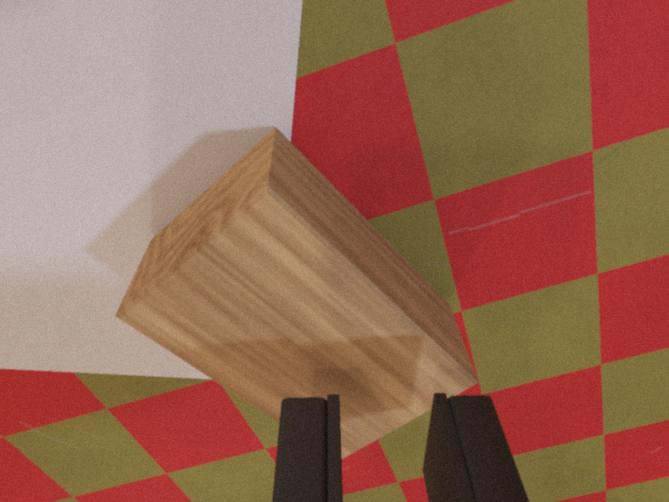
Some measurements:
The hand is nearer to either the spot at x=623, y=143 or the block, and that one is the block.
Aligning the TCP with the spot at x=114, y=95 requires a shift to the left.
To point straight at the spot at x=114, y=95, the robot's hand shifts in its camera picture up.
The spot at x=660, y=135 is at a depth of 11.0 centimetres.
